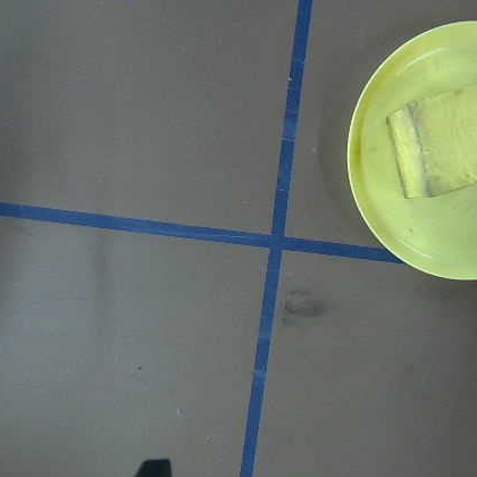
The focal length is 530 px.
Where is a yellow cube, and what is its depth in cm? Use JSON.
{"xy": [449, 136], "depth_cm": 33.5}
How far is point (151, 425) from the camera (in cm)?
41.0
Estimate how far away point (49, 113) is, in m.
0.38
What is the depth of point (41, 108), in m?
0.38
